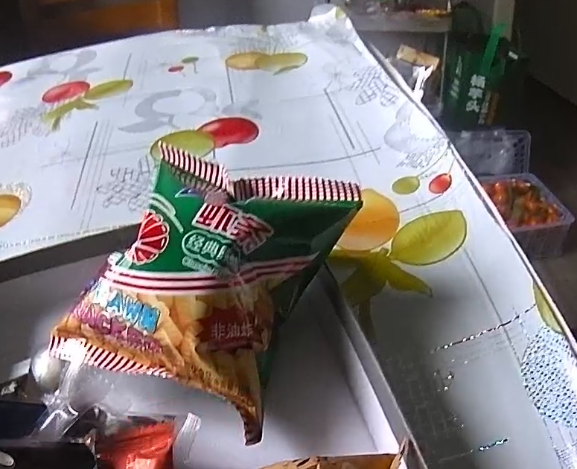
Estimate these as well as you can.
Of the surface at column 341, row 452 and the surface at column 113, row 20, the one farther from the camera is the surface at column 113, row 20.
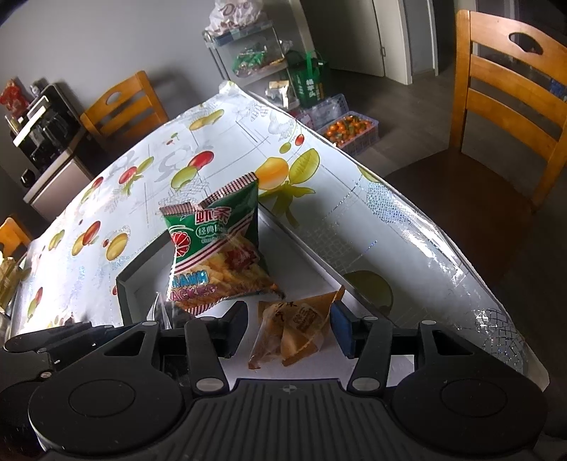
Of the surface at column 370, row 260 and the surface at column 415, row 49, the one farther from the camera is the surface at column 415, row 49.
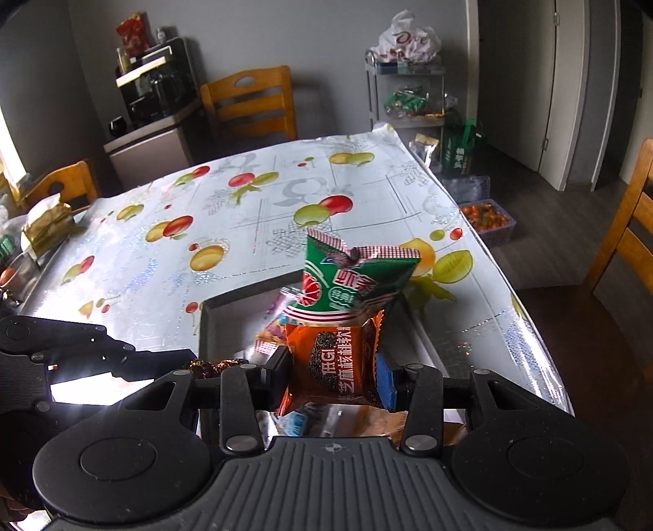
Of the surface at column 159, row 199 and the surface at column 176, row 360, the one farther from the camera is the surface at column 159, row 199.
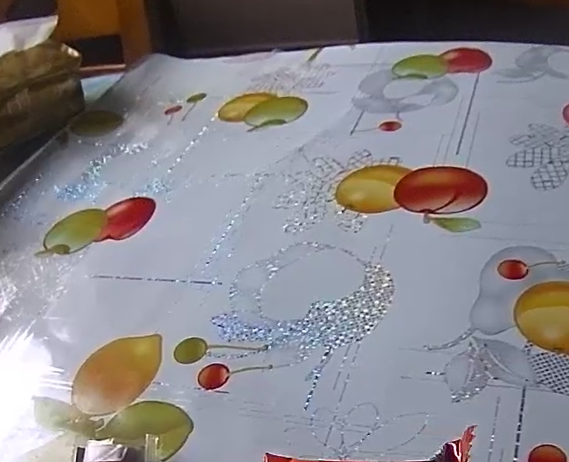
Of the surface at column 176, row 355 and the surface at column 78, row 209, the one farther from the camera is the surface at column 78, row 209.
